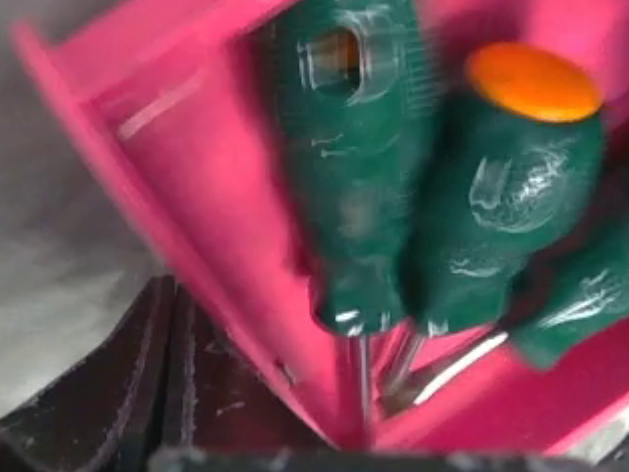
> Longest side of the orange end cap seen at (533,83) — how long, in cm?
2.2 cm.
